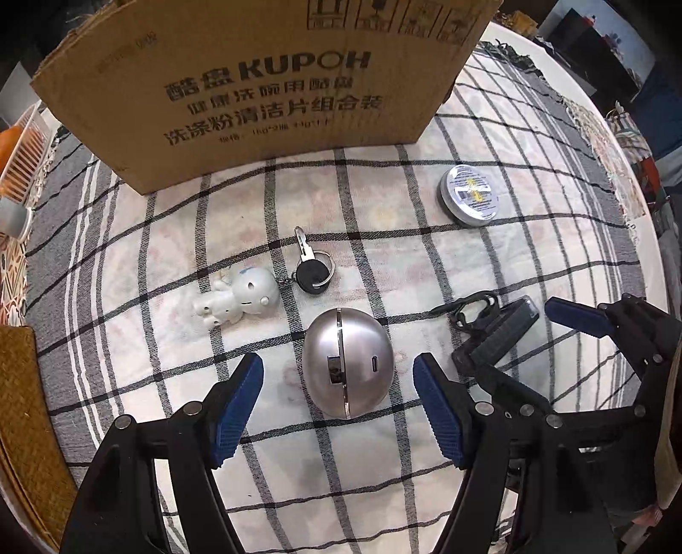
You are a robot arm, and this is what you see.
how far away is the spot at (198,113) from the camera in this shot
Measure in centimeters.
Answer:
10.4 cm
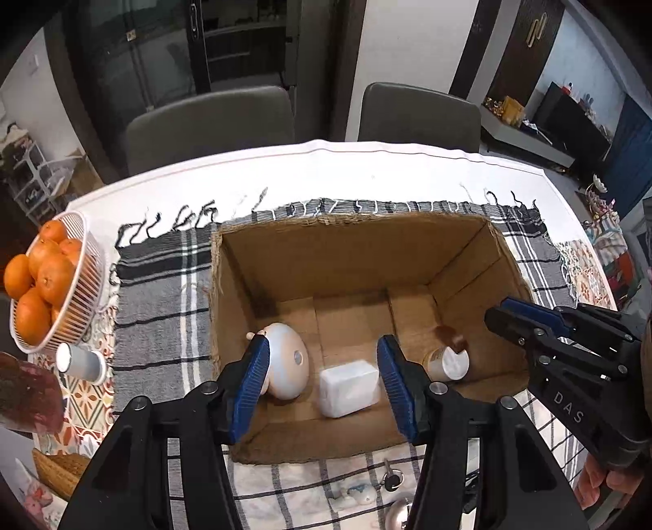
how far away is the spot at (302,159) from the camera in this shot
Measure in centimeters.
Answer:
42.9 cm
